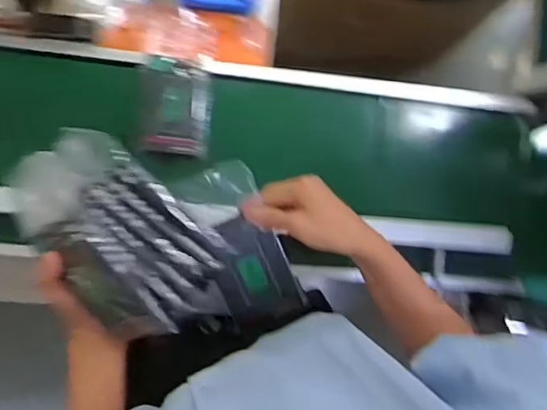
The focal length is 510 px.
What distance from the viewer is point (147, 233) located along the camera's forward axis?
1.578 ft

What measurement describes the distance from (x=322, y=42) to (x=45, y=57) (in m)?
0.677

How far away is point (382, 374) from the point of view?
411 mm

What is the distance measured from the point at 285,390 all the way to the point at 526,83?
77.8 centimetres

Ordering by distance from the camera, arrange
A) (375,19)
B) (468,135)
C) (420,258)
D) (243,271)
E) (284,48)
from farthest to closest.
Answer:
(284,48) > (375,19) > (468,135) > (420,258) > (243,271)

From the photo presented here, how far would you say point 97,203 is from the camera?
1.536 ft

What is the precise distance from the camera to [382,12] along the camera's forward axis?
112.4 cm

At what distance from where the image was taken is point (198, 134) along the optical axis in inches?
27.80

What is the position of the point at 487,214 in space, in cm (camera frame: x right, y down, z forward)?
(37.7, 1.6, 88.1)

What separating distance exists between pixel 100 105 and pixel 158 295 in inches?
15.75

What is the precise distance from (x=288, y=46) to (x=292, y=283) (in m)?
0.826

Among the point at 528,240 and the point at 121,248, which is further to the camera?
the point at 528,240

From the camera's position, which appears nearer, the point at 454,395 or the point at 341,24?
the point at 454,395

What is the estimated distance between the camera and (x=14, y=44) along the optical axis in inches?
27.74

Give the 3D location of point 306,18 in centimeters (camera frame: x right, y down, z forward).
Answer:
(7.9, -44.2, 119.8)

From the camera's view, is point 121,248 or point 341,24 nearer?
point 121,248

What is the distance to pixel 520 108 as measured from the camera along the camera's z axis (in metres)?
0.742

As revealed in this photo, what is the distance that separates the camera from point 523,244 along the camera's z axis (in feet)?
2.747

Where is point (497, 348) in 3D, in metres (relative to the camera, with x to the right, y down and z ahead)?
(0.210, 0.135, 0.471)

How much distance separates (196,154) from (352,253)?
30.2cm

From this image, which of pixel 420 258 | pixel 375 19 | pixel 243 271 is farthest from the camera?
pixel 375 19

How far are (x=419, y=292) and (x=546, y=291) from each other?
452mm

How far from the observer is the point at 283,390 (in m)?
0.406
